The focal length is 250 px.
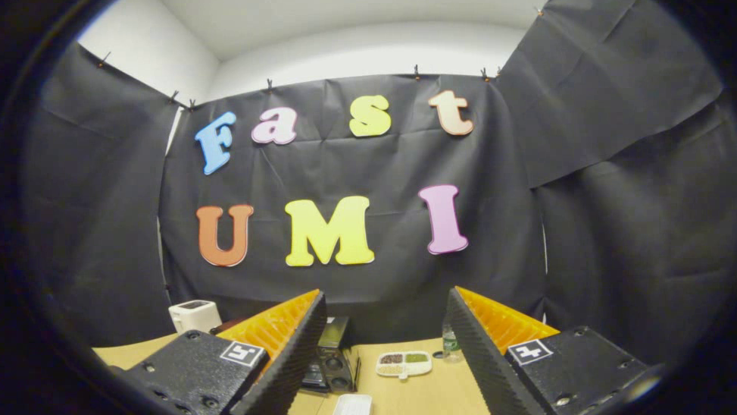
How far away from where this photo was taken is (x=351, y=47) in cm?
145.5

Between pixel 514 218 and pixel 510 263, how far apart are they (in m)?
0.238

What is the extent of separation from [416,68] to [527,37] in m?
0.703

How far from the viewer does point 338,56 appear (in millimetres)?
1439

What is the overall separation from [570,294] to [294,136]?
59.71 inches

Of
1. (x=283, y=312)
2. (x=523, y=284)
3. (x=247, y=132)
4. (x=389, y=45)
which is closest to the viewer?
(x=283, y=312)

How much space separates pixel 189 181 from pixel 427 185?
1.273m

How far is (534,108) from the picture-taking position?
84.9 cm

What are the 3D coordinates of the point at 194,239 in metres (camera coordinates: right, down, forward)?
(-0.915, 0.201, 1.038)

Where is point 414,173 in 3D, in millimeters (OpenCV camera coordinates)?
(210, -175, 1091)

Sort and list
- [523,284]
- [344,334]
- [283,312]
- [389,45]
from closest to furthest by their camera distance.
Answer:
[283,312]
[344,334]
[523,284]
[389,45]

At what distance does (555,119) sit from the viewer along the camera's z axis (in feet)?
2.370

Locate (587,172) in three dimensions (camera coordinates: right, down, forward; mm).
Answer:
(780, -130, 604)

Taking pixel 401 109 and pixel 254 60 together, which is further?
pixel 254 60

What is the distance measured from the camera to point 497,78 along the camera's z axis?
110.3 centimetres

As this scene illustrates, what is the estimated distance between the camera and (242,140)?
113.5cm

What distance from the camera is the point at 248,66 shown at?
1.529 metres

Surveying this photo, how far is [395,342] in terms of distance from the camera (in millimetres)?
934

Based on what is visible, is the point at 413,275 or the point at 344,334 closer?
the point at 344,334

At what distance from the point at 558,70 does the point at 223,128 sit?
1.679 metres

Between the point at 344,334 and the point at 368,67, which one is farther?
the point at 368,67

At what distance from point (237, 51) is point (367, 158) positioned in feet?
6.785

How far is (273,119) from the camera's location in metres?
1.159
